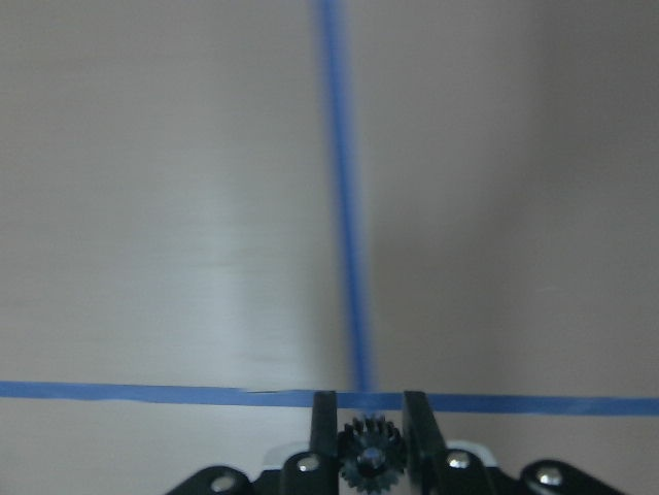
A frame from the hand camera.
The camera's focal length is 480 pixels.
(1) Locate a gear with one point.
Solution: x=370, y=457
